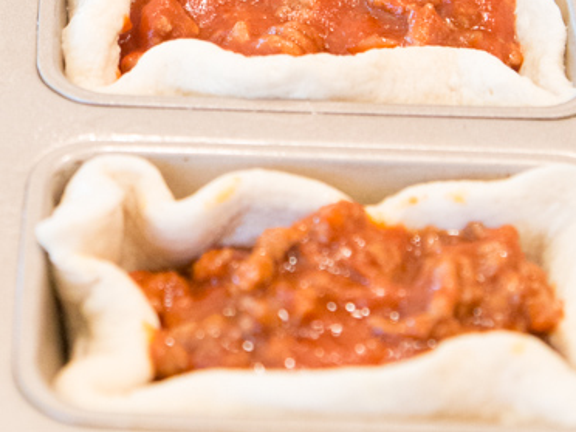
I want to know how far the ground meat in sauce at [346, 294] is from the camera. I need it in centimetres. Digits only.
39.9

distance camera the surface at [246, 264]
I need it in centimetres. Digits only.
40.4

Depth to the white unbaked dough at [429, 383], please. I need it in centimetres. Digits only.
38.0

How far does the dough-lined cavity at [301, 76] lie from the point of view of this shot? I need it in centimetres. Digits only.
42.2

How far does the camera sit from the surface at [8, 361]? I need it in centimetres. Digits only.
38.4

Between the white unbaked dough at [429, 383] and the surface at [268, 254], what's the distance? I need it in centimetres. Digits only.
3.9

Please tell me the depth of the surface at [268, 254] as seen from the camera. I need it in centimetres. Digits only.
40.2

